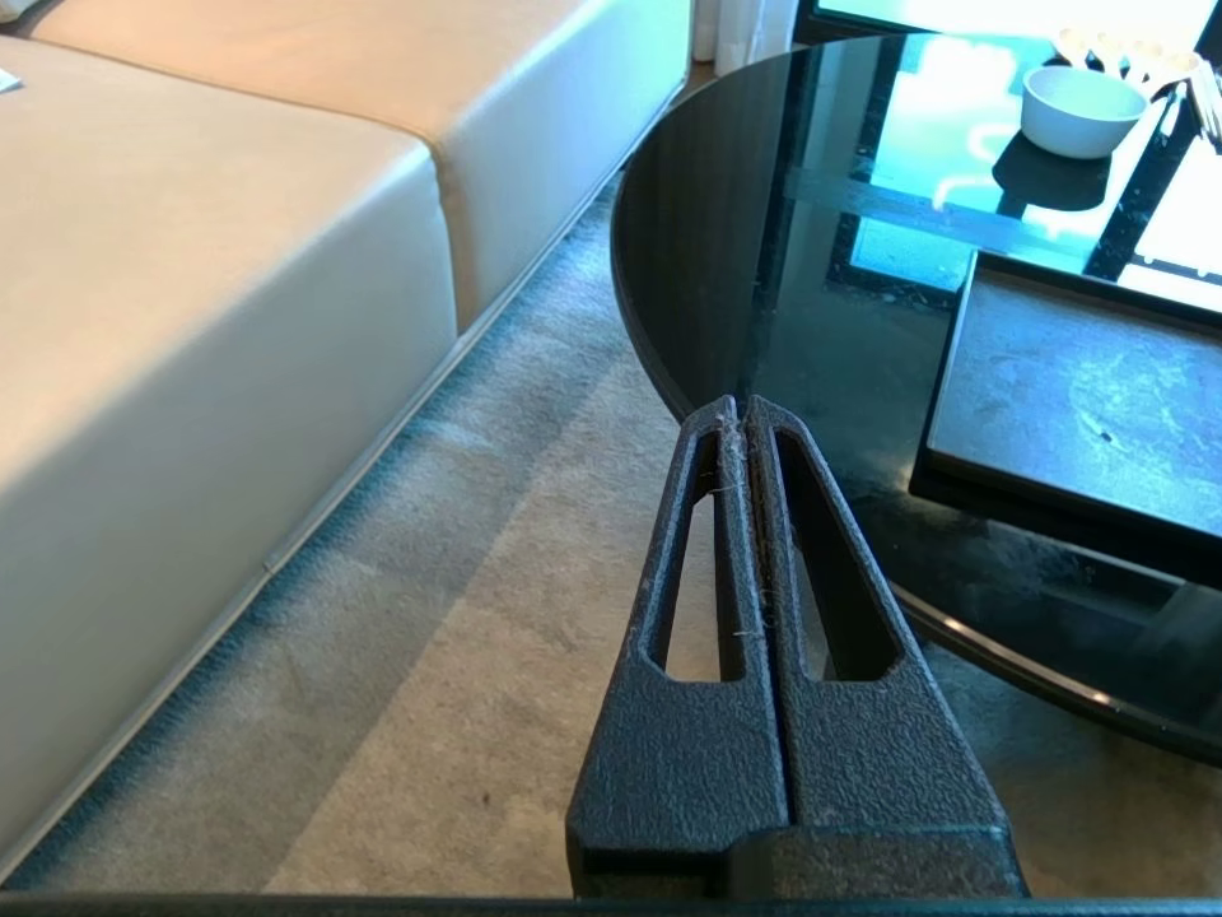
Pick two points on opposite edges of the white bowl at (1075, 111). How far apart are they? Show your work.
True size: about 10.4 cm
Endpoints: (1022, 97), (1131, 127)
Size in the image = sqrt((1131 - 1022)^2 + (127 - 97)^2) = 113 px
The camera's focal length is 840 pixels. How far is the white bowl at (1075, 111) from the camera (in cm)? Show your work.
Depth = focal length * true size / size in the image = 840 * 10.4 / 113 = 77.3 cm
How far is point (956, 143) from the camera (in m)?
0.822
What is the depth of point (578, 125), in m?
1.155
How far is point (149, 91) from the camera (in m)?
0.856
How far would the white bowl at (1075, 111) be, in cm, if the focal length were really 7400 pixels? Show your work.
Depth = focal length * true size / size in the image = 7400 * 10.4 / 113 = 681.1 cm
